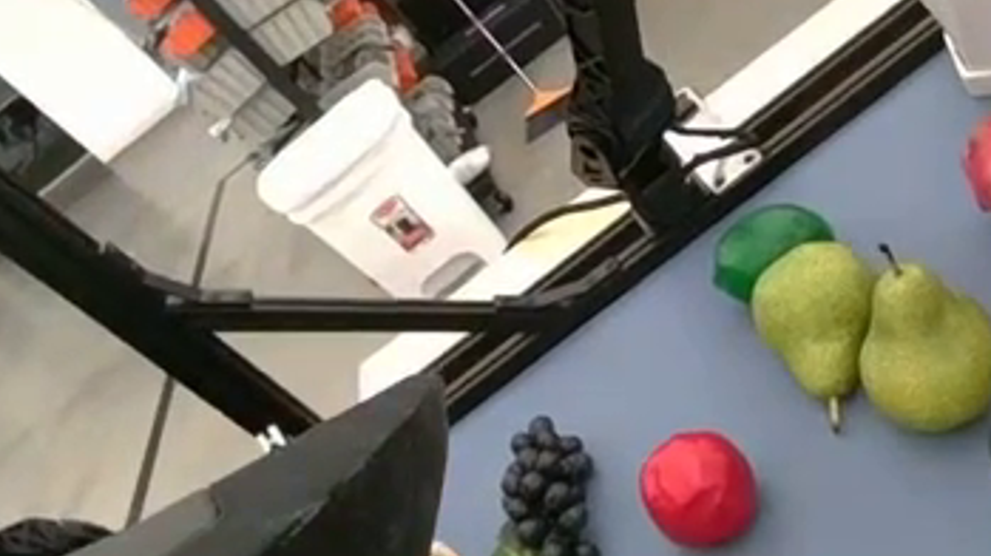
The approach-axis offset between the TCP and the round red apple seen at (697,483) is 346 millimeters.
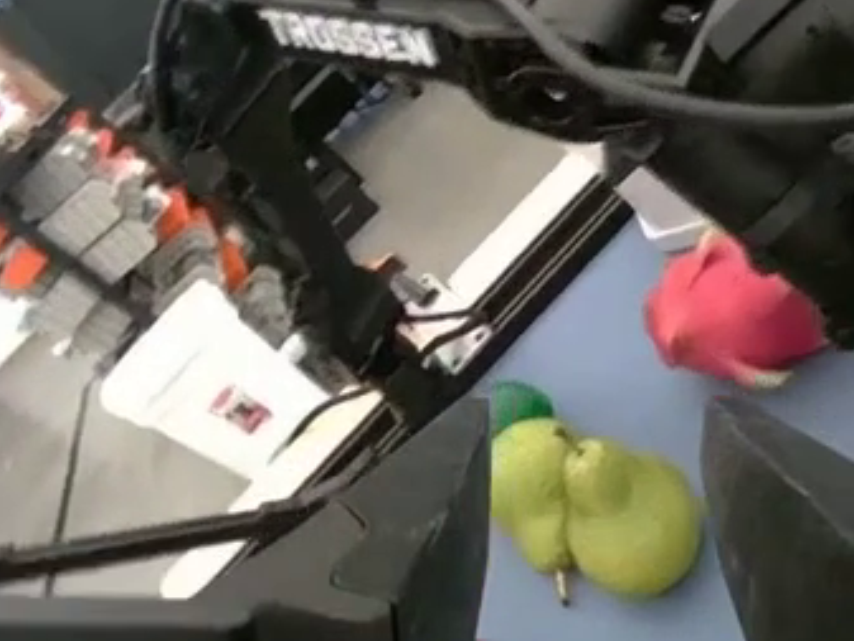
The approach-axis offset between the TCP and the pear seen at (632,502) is 281 millimeters.
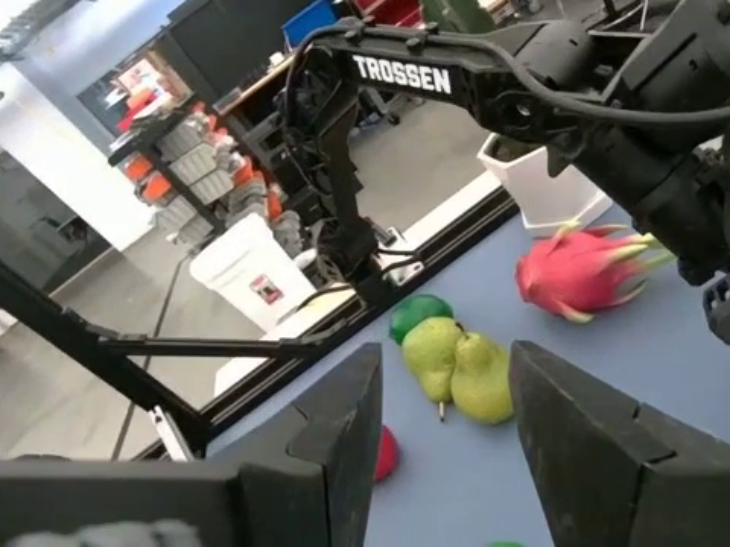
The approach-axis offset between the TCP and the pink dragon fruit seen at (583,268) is 371 millimeters.
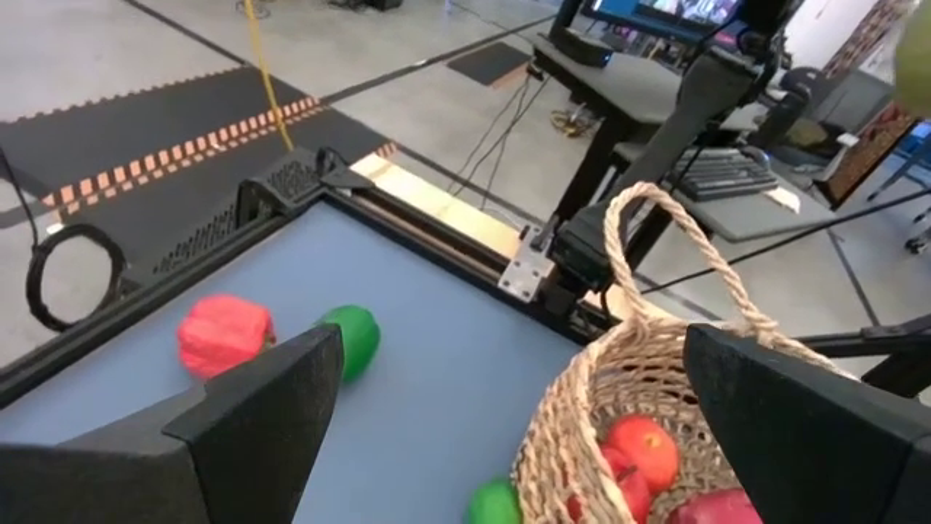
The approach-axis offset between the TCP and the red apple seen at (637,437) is 276 millimeters.
